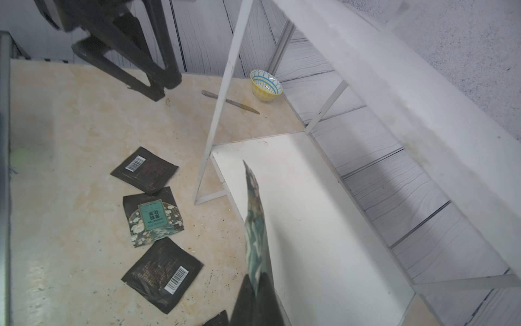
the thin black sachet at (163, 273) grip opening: 8.4cm
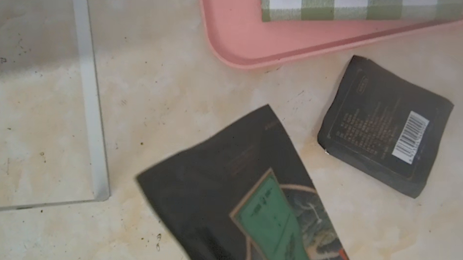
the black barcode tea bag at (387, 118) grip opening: 8.4cm
